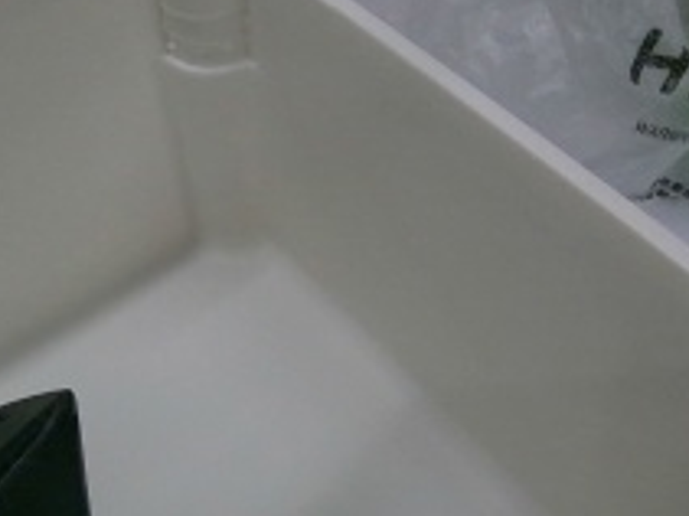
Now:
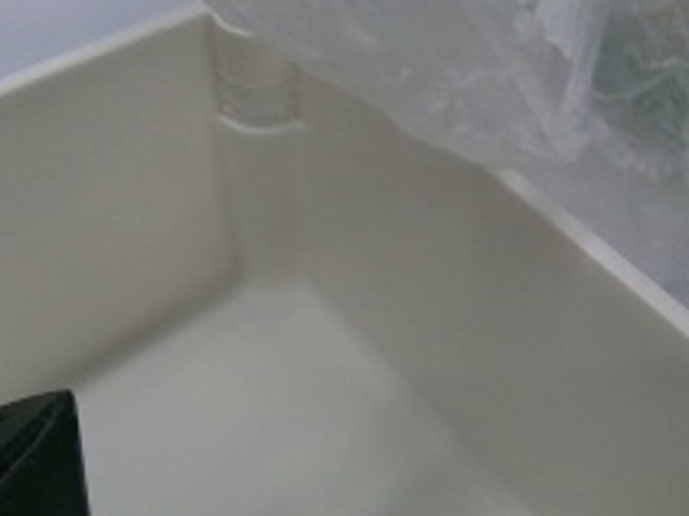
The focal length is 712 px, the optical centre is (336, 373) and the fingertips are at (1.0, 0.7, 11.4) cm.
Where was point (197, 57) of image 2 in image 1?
out of view
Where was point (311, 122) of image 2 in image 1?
[264, 61]
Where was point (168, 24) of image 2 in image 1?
out of view
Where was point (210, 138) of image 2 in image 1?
[156, 80]
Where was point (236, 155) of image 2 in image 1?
[185, 98]
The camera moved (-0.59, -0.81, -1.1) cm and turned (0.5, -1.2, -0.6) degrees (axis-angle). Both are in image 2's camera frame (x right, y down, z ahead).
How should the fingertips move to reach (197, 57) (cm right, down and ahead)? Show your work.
Same point in image 1: out of view, so can't triangulate
Depth by eye ≈ 15.6 cm
Right of the camera = (x − centre x) × depth / focal length = (197 − 336) × 15.6 / 712 = -3.0 cm
Down from the camera = (y − centre y) × depth / focal length = (57 − 373) × 15.6 / 712 = -6.9 cm
From the fingertips = (right, down, depth) − fingertips = (-3.0, -6.9, 15.6) − (1.0, 0.7, 11.4) = (-4.0, -7.6, 4.2) cm
Would the fingertips close on that exact spot? no
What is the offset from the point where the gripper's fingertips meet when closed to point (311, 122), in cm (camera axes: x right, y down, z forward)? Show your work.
Same point in image 1: (264, 61)
Lens distortion: small
Corrected for the turn = (264, 61) rotated by (-0.5, 1.2, 0.6) degrees = (282, 68)
Shift in y = 68 − 122 = -54 px
Pixels from centre = 68 − 373 = -305 px
Depth = (focal length × move down − pixels from centre × move ahead) / shift = (712 × (-0.81) − (-305) × (-1.1)) / (-54) = (-576.72 − 335.5) / (-54) = -912.22 / (-54) = 16.9 cm
Right of the camera = (x − centre x) × depth / focal length = (311 − 336) × 16.9 / 712 = -0.6 cm
Down from the camera = (y − centre y) × depth / focal length = (122 − 373) × 16.9 / 712 = -6.0 cm
From the fingertips = (right, down, depth) − fingertips = (-0.6, -6.0, 16.9) − (1.0, 0.7, 11.4) = (-1.6, -6.7, 5.5) cm
Would the fingertips close on that exact spot? no
